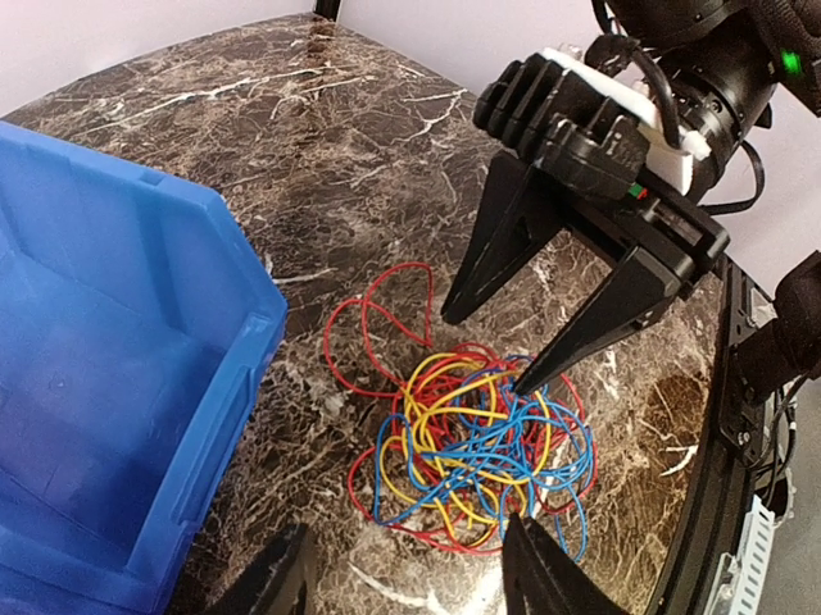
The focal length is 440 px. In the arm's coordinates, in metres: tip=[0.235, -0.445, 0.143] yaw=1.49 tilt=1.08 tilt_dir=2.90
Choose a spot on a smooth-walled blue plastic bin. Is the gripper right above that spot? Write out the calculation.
Smooth-walled blue plastic bin: pixel (144, 310)
Spot straight below the gripper: (335, 567)
Offset right in the picture ≈ -0.124 m
Offset up in the picture ≈ 0.123 m
Picture right, in the arm's axes = (cos(yaw), sin(yaw)) = (cos(1.49), sin(1.49)) = (0.081, 0.997)
Picture up, in the arm's axes = (-sin(yaw), cos(yaw)) = (-0.997, 0.081)
Move = offset right × picture right + offset up × picture up = -0.124 × (0.081, 0.997) + 0.123 × (-0.997, 0.081) = (-0.133, -0.114) m
Target = tip + move = (0.235, -0.445) + (-0.133, -0.114) = (0.102, -0.559) m
Distance to move = √((-0.133)² + (-0.114)²) = 0.175 m
Lined up (within 0.02 m)? 0.175 ≥ 0.02, so no
